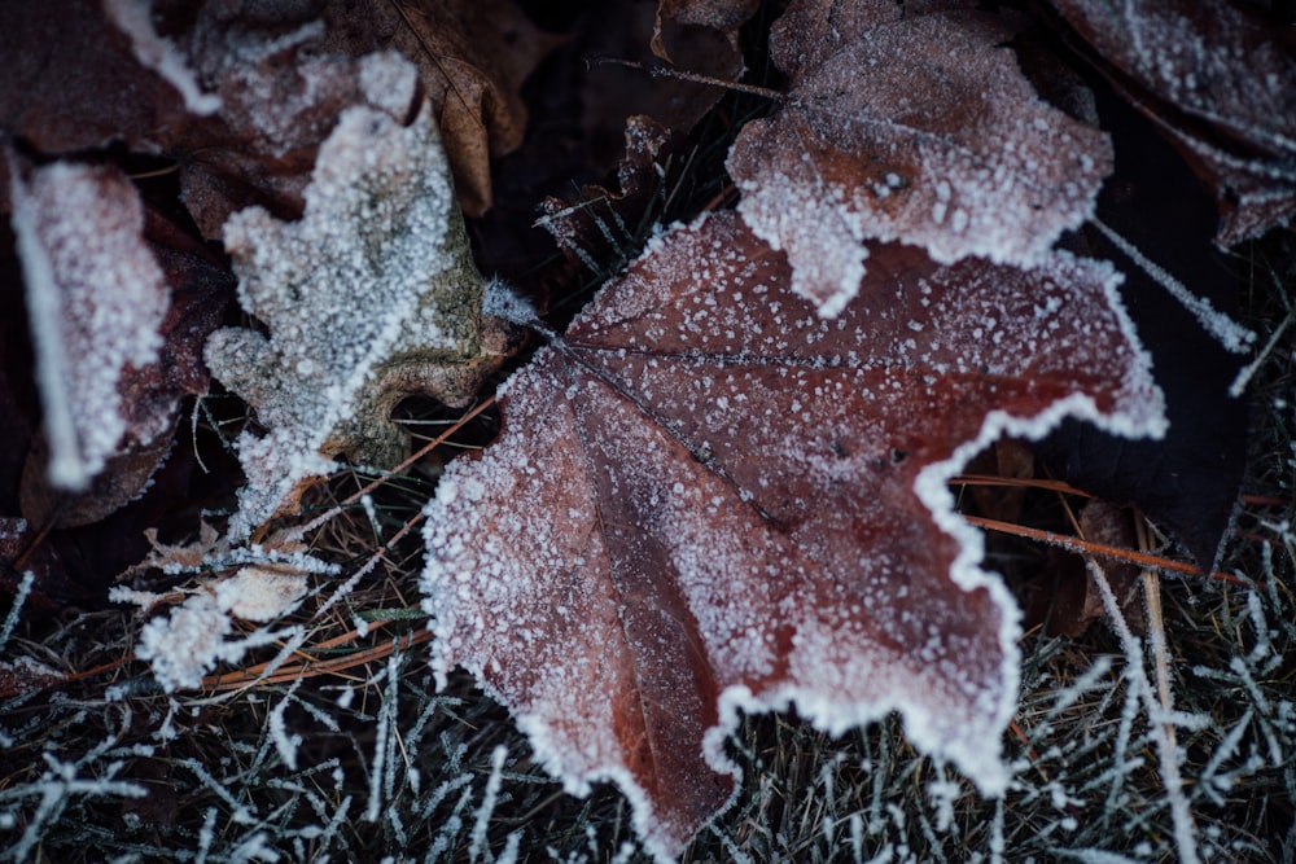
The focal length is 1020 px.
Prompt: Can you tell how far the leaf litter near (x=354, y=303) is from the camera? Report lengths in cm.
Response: 14.5 cm

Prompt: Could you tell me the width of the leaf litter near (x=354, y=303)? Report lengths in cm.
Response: 4.1 cm

